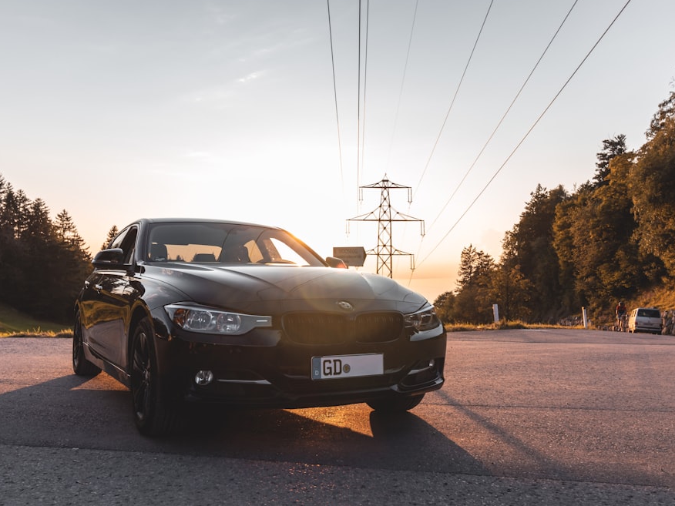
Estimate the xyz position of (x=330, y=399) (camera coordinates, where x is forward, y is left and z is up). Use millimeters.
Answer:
(3519, 40, -874)

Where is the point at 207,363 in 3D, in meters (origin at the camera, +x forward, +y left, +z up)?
(3.38, 0.75, -0.63)

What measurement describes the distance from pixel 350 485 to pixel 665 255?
49.3 m

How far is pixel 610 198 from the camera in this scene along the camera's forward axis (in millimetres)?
57836

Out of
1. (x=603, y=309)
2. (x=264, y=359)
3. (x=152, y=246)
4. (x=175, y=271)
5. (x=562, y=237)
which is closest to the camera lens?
(x=264, y=359)

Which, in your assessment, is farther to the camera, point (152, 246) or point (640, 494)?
point (152, 246)

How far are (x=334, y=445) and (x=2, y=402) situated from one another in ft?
10.2

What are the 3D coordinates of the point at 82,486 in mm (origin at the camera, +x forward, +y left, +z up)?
(2881, 1257, -1148)

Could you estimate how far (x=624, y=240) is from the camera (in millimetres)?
59400

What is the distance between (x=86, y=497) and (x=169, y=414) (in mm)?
948

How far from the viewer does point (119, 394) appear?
5507 millimetres

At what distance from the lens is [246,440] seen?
3.80 metres

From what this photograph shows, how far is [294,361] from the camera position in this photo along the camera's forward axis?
11.3 ft

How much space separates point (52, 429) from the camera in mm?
4078

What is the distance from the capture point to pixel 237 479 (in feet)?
9.87

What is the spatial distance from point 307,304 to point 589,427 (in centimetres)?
229

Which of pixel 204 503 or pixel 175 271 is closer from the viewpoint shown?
pixel 204 503

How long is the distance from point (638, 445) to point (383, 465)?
171cm

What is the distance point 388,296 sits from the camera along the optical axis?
157 inches

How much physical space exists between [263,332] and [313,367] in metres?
0.36

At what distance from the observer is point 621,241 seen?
195 feet

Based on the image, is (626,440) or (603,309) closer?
(626,440)

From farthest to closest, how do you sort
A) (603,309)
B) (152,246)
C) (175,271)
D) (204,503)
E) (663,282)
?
(603,309)
(663,282)
(152,246)
(175,271)
(204,503)
